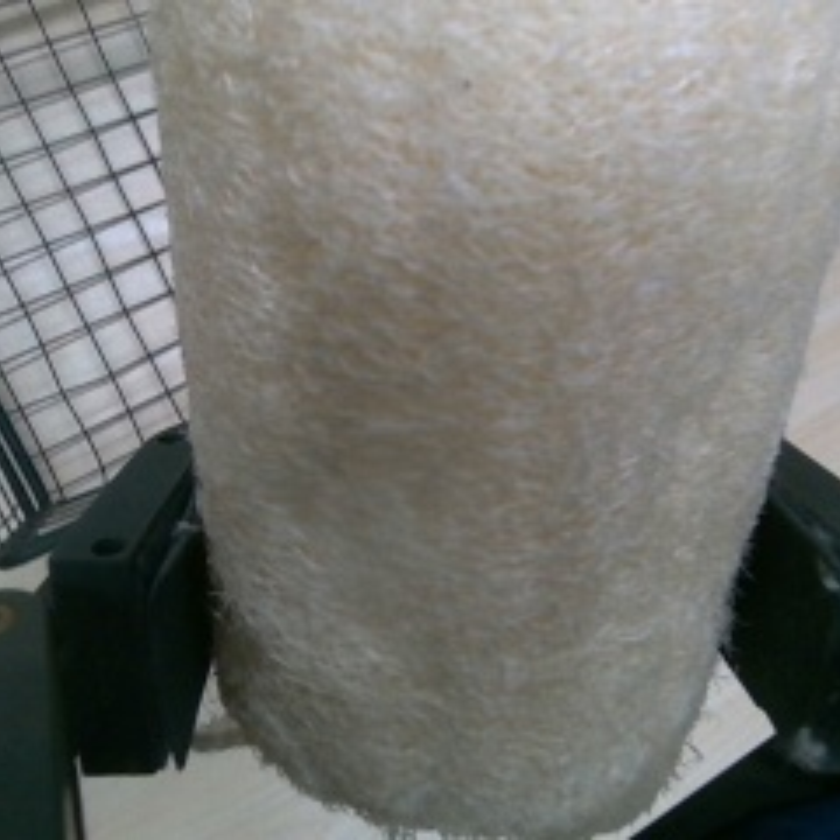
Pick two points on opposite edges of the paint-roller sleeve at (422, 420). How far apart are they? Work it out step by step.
True span ≈ 4.9 cm
Opposite edges: (190, 420), (785, 420)
Span in pixels = 785 − 190 = 595 px
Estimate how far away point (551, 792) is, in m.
0.067
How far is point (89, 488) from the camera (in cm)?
22.2
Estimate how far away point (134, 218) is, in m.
0.222
